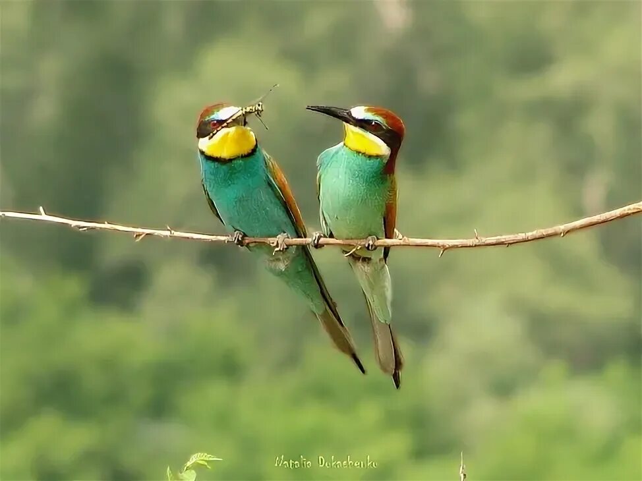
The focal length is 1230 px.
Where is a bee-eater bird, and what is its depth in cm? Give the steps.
Location: (366, 210)
Edges: (354, 107), (397, 388)
Span in the image = sqrt((397 - 354)^2 + (388 - 107)^2) = 284 px
Actual span: about 23.0 cm
Distance = focal length * actual span / span in the image = 1230 * 23.0 / 284 = 99.6 cm
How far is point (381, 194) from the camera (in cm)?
99.3
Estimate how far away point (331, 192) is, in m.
0.996
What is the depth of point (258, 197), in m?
1.010
